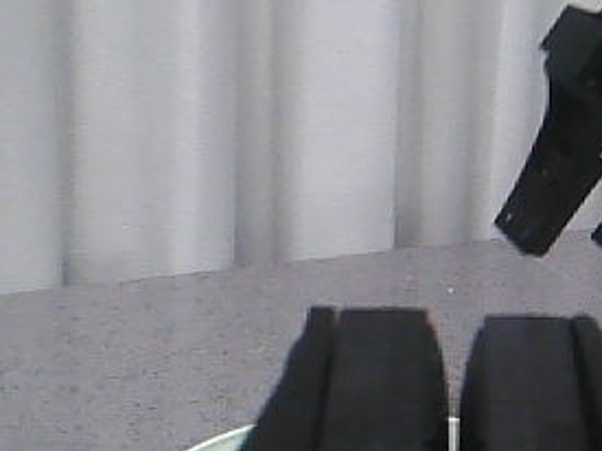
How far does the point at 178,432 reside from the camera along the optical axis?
0.57 metres

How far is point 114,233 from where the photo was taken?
0.79m

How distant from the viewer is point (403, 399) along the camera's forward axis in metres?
0.10

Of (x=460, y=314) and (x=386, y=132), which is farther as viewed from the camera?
(x=386, y=132)

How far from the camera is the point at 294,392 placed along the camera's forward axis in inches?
3.87

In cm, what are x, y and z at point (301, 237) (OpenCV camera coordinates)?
(0.0, 0.9, 83.0)

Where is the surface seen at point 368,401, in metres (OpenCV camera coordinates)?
(0.006, 0.016, 0.097)

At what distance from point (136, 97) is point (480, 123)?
0.26 metres

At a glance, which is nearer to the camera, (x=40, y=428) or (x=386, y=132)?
(x=40, y=428)

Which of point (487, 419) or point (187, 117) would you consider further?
point (187, 117)

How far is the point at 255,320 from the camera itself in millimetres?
714

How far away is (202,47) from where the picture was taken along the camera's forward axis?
75.6 cm

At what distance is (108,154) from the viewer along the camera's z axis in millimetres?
773

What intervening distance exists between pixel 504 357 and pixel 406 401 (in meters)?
0.01

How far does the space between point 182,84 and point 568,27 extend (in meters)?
0.43

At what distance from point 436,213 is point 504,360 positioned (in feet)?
2.50

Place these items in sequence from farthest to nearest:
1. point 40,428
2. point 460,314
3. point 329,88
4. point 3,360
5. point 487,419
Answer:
1. point 329,88
2. point 460,314
3. point 3,360
4. point 40,428
5. point 487,419

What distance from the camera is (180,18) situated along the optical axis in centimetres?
74.9

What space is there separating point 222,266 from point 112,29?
18.9 cm

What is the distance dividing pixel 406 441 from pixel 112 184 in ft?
2.31

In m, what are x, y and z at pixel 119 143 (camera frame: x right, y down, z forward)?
(-0.125, -0.058, 0.771)

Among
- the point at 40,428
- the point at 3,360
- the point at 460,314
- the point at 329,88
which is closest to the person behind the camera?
the point at 40,428

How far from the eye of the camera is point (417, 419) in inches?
3.70
